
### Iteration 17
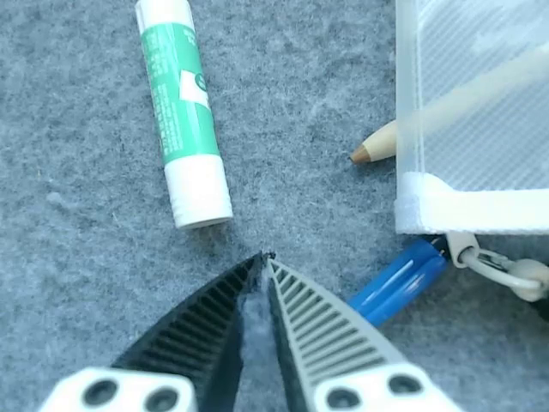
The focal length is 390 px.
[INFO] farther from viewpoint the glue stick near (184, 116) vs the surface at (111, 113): The surface at (111, 113)
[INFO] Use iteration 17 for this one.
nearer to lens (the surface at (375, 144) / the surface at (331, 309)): The surface at (331, 309)

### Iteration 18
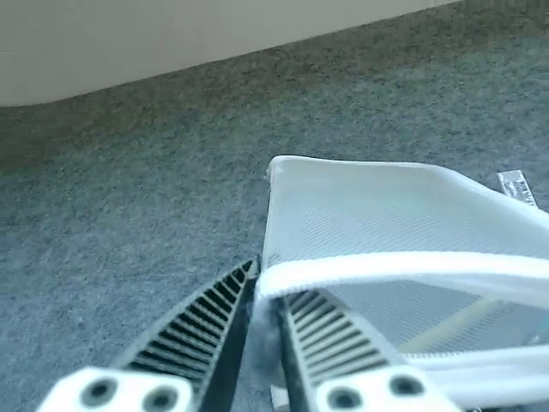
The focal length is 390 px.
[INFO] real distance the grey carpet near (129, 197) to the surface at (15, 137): 23.5 centimetres
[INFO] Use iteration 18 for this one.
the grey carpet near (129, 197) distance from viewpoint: 36.9 centimetres

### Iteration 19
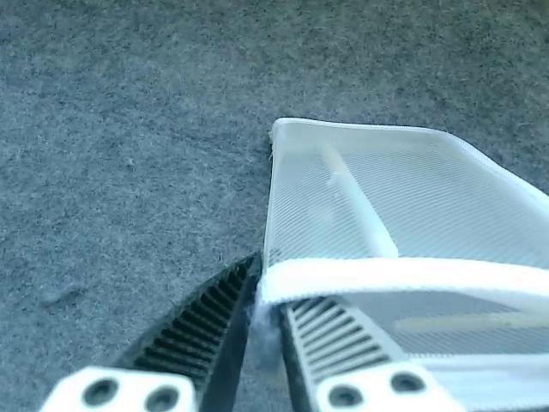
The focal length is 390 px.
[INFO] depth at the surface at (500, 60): 31.0 centimetres
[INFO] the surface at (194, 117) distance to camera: 30.6 centimetres

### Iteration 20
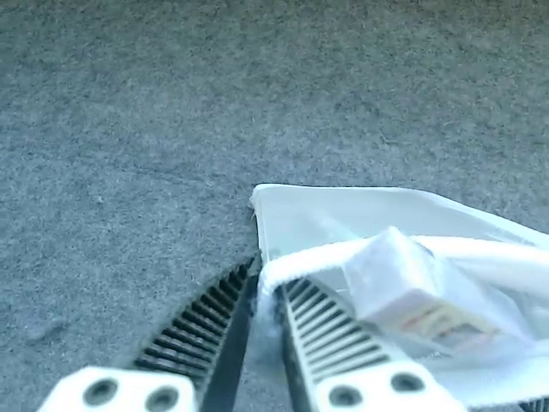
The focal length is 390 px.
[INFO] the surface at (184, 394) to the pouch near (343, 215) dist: 24.4 centimetres
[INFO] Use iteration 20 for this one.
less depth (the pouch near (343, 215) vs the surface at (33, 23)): The pouch near (343, 215)
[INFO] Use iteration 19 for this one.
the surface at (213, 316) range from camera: 10.1 centimetres

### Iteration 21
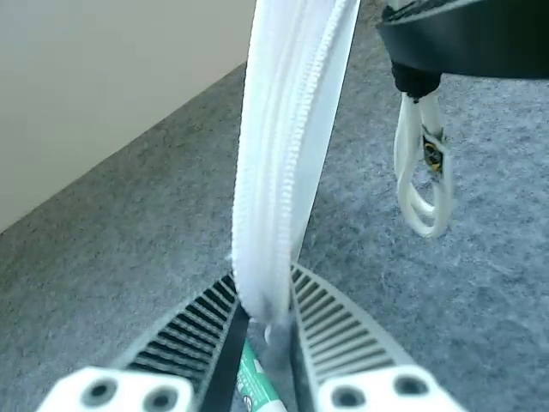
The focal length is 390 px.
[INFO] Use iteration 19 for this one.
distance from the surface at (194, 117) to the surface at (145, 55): 7.1 centimetres

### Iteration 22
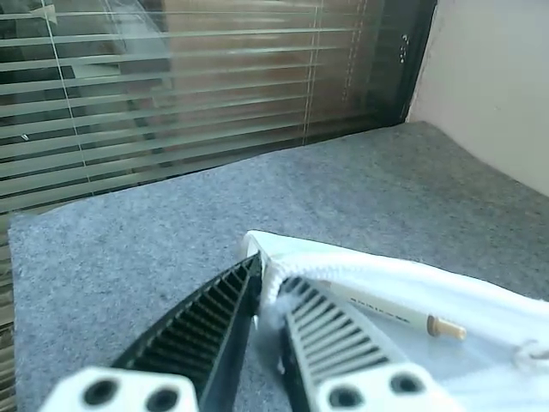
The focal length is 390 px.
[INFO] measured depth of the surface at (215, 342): 9.2 centimetres
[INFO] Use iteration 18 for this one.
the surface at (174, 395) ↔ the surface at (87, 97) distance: 52.1 centimetres
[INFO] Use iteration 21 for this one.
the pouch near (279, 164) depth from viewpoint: 9.6 centimetres
